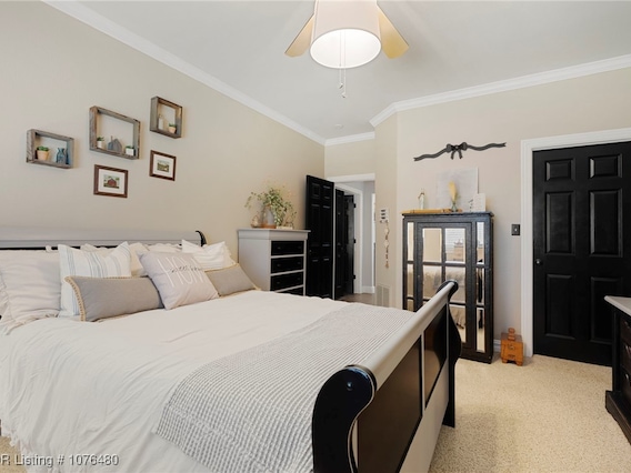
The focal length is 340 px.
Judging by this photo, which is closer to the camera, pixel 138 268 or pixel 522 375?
pixel 138 268

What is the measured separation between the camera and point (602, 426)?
6.98 feet

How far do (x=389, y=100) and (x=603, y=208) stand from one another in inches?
92.2

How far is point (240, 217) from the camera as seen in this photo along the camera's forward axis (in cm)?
380

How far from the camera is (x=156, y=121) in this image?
2786mm

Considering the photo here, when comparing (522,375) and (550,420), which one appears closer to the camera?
(550,420)

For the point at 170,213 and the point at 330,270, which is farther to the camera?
the point at 330,270

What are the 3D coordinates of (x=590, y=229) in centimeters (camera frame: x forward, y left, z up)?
(324, -256, 7)

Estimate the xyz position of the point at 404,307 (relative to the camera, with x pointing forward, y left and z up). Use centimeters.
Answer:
(356, -93, -74)

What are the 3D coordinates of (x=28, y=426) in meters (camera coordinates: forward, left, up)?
(1.37, 1.22, -0.81)

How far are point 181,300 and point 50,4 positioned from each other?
2.17 meters

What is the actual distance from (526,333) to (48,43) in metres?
4.66

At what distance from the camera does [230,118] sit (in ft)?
11.9

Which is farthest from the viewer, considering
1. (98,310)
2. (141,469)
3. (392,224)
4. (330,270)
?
(330,270)

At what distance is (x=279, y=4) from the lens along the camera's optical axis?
2.30m

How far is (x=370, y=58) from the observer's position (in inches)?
85.0

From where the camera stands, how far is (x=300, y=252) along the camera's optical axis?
4.19m

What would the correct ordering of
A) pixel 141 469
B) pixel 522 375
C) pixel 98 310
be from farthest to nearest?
pixel 522 375
pixel 98 310
pixel 141 469

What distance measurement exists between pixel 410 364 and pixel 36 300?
191 centimetres

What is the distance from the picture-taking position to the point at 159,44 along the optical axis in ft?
9.12

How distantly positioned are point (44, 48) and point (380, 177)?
11.8 ft

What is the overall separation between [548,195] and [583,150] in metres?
0.49

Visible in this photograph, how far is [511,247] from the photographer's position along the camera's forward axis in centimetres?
351
